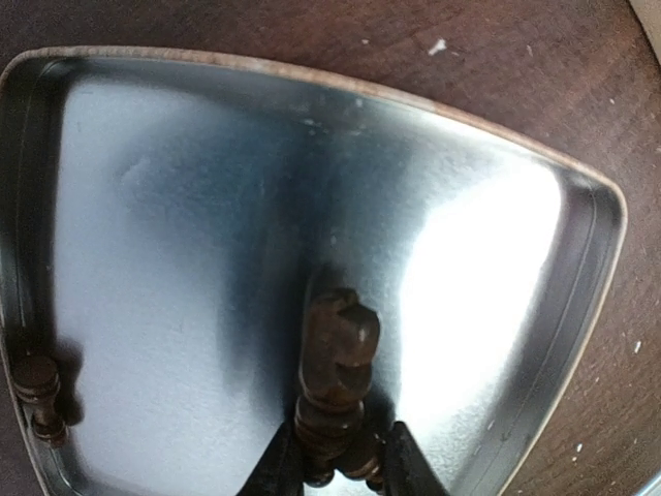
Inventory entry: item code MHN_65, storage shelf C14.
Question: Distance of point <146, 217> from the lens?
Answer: 7.5 cm

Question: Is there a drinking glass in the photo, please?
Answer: No, there is no drinking glass in view.

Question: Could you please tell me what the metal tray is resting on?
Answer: A brown wooden surface

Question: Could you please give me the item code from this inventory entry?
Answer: MHN_65

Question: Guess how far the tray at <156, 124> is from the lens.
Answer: 7.0 cm

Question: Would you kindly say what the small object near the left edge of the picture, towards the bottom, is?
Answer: A dark wooden chess piece

